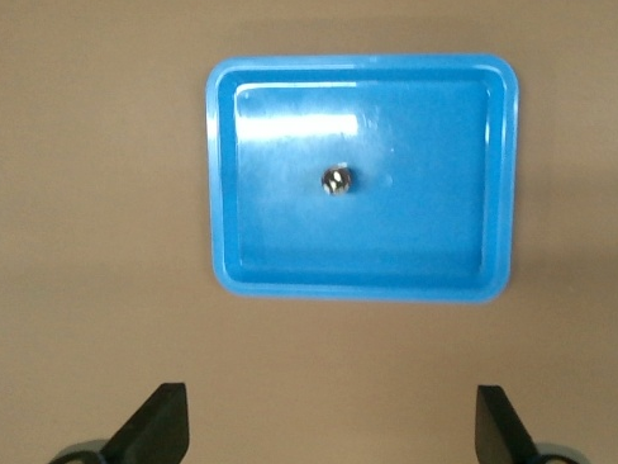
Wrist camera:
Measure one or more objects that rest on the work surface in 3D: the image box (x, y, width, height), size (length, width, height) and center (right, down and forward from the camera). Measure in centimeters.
- blue plastic tray: [206, 55, 312, 247], [33.1, 26.1, 3.2], [5.5, -5.6, 54.3] cm

